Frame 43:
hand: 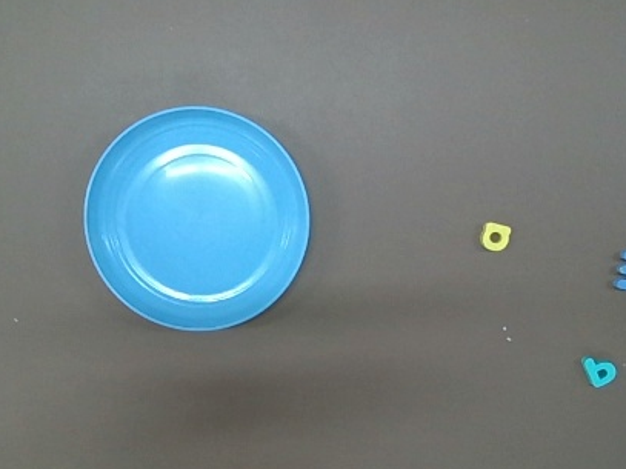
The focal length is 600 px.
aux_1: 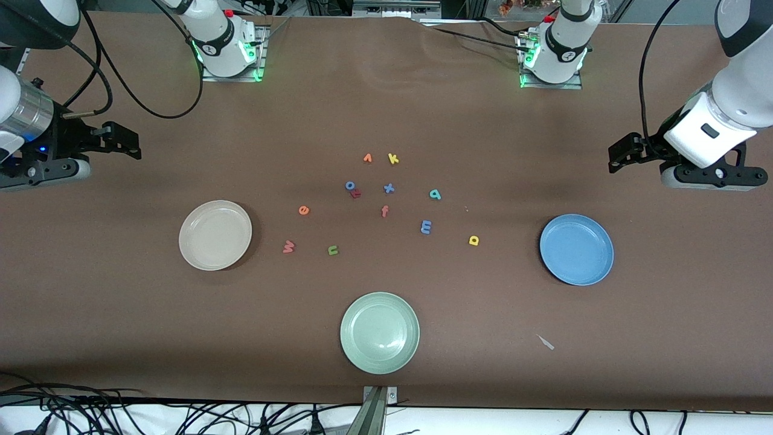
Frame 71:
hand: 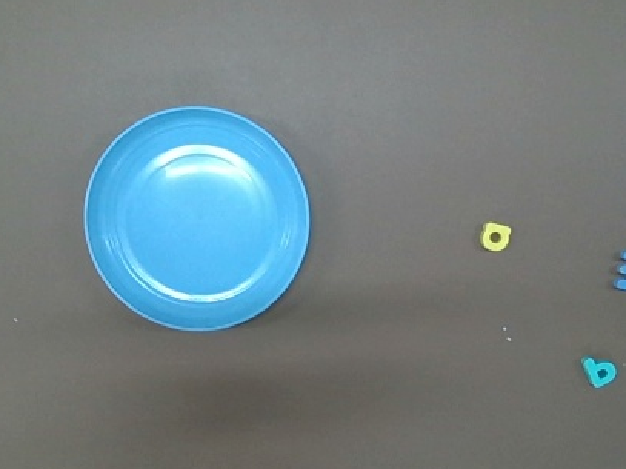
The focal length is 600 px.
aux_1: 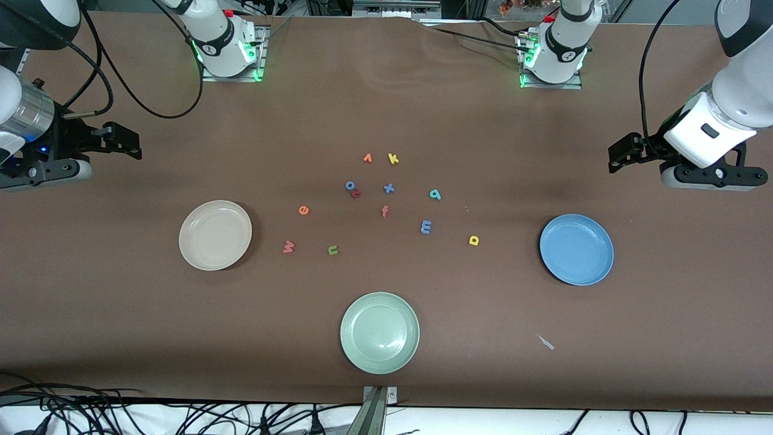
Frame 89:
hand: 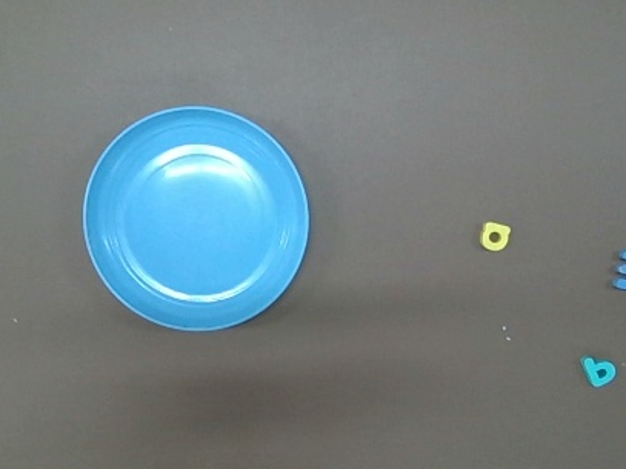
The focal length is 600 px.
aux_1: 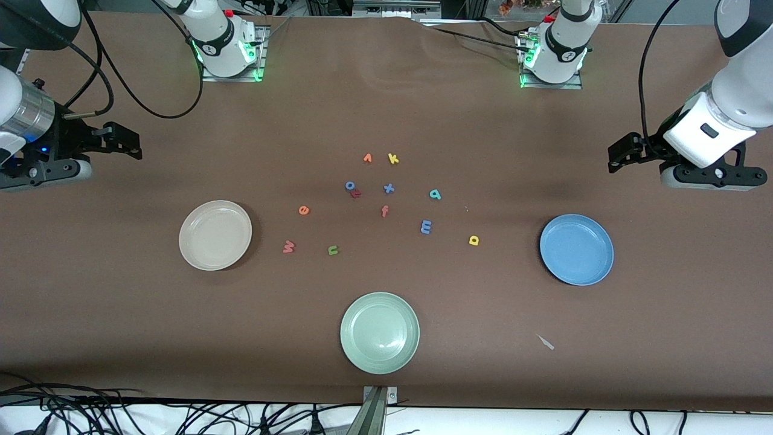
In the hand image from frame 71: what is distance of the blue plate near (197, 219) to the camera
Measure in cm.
53.5 centimetres
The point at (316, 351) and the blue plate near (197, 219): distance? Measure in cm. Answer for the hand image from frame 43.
16.6 centimetres
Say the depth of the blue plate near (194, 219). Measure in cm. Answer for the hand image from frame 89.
53.4 centimetres
